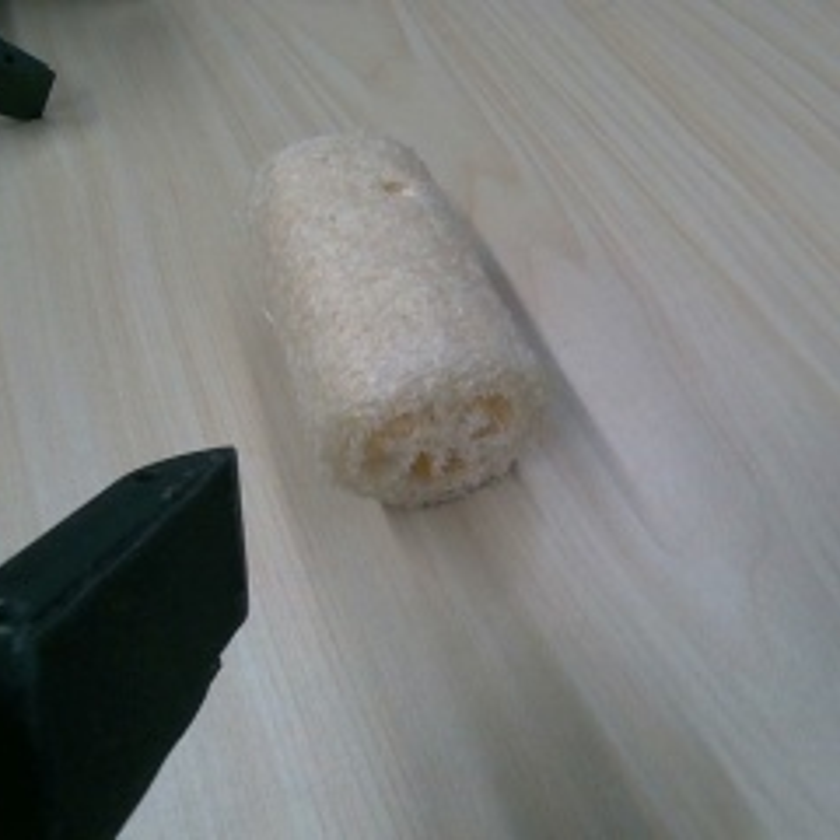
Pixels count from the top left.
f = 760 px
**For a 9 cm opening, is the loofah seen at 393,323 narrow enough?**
Yes

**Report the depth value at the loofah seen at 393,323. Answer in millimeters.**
I'd estimate 144 mm.

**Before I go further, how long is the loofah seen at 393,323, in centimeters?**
About 8.9 cm, I think.

